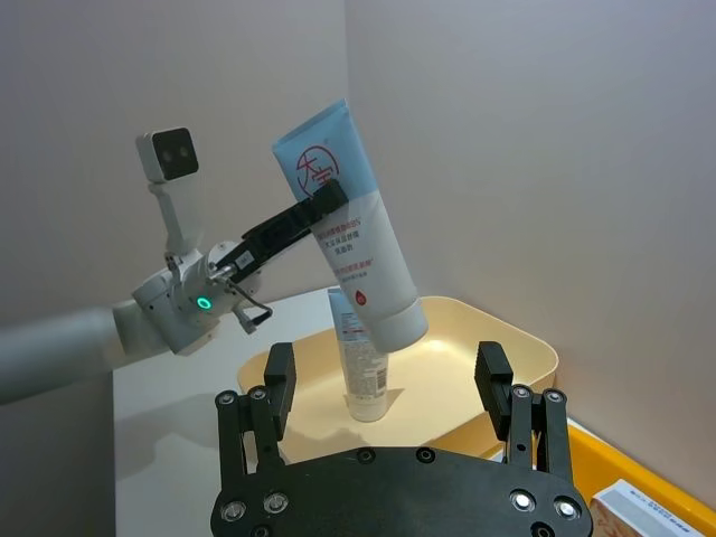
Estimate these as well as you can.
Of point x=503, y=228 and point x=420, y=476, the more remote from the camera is point x=503, y=228.
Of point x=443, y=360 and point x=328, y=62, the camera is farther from point x=328, y=62.
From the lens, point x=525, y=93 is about 19.3in away.
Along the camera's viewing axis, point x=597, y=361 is 19.3in out.
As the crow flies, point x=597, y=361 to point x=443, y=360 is 9.0in.
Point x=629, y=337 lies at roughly 17.7in from the camera.
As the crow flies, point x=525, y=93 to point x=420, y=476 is 19.0in.
